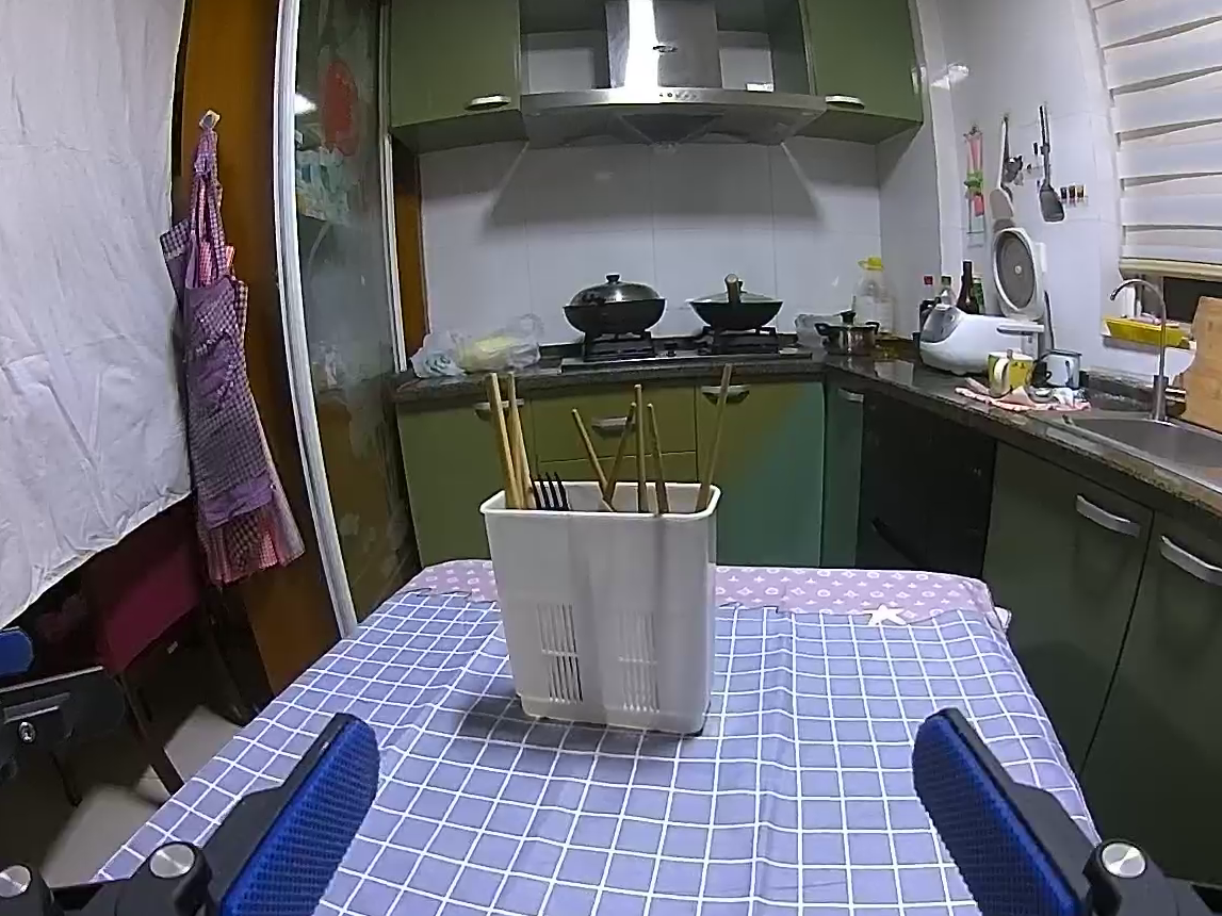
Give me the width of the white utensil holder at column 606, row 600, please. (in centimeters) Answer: 14.3 cm
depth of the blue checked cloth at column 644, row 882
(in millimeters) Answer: 312 mm
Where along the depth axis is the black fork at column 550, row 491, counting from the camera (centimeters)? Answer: 44.8 cm
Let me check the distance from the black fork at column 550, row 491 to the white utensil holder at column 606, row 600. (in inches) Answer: 3.7 in
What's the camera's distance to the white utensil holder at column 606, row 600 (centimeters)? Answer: 40.2 cm
